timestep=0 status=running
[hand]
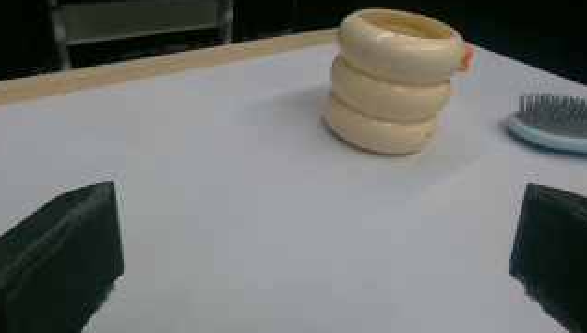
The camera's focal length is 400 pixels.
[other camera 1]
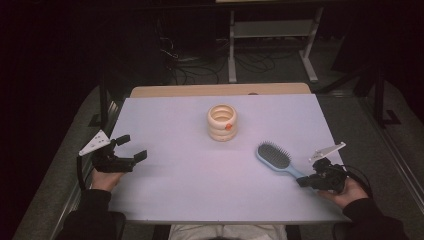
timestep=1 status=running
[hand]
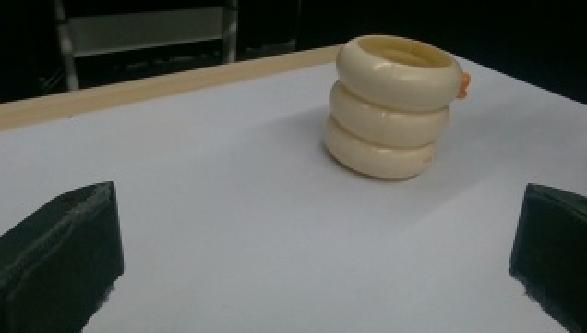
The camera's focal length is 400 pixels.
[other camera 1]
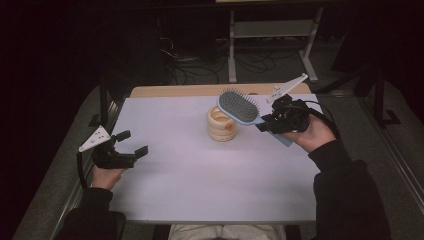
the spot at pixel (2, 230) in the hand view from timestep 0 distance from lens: 22.3 cm
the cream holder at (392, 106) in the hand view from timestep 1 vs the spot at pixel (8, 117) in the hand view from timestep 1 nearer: The cream holder at (392, 106) in the hand view from timestep 1
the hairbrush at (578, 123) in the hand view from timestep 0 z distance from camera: 40.1 cm
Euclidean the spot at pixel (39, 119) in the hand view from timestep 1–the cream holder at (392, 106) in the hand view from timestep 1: 31.1 cm
